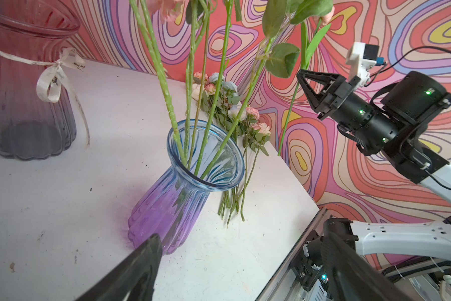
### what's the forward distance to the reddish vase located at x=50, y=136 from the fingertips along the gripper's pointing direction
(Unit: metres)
Approximately 0.188m.

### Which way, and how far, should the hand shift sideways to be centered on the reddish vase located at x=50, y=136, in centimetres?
Best guess: 30.1cm left.

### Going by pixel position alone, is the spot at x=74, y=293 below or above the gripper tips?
In the 2D image, the spot at x=74, y=293 is below the gripper tips.

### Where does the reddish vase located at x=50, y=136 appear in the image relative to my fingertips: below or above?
The reddish vase located at x=50, y=136 appears above the fingertips in the image.

